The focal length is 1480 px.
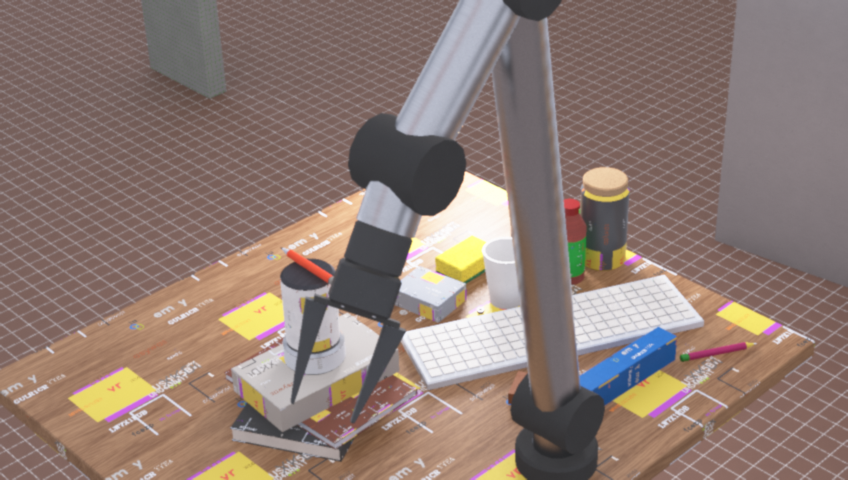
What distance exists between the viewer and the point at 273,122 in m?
4.197

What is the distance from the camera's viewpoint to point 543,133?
1.601m

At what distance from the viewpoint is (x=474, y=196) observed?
2538 millimetres

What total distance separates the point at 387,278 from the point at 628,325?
29.97 inches

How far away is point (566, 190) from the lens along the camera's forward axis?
383.4cm

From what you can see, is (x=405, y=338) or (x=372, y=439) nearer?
(x=372, y=439)

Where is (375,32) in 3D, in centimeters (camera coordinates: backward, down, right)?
(-469.3, -66.0, -15.4)

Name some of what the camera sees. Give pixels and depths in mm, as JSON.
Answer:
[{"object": "jar", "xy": [605, 217], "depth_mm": 2273}, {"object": "sponge", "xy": [462, 260], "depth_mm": 2312}]

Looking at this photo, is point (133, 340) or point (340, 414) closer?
point (340, 414)

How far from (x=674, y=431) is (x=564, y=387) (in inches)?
9.56

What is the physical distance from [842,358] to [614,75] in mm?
1443

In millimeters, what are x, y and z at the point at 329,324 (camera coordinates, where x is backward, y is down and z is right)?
(-1976, 113, -126)

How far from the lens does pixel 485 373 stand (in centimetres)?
210.7

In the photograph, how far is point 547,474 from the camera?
6.221 feet

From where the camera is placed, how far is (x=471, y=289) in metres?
2.301

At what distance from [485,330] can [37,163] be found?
220.7 centimetres

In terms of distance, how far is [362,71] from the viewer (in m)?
4.459

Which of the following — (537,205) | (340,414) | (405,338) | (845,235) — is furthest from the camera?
(845,235)
